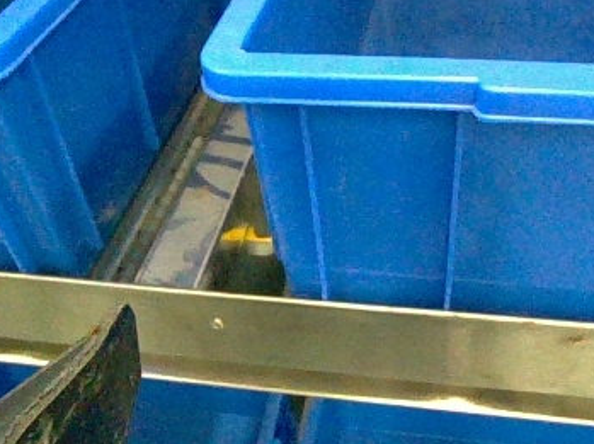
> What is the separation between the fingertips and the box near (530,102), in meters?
0.171 meters
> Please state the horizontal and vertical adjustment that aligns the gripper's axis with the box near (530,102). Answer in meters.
right 0.055 meters; down 0.027 meters
